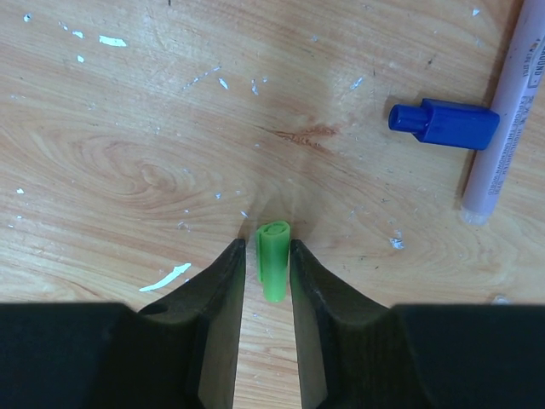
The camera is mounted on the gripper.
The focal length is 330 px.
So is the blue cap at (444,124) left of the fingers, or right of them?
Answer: right
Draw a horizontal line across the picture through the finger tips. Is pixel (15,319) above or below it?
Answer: below
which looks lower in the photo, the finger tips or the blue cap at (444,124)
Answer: the finger tips
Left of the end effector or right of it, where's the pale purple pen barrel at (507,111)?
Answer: right
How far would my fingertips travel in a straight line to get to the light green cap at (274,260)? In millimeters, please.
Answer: 11 mm
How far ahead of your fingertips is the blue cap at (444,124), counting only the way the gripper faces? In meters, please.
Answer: 0.008 m
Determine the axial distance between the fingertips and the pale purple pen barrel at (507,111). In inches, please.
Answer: 0.5 in
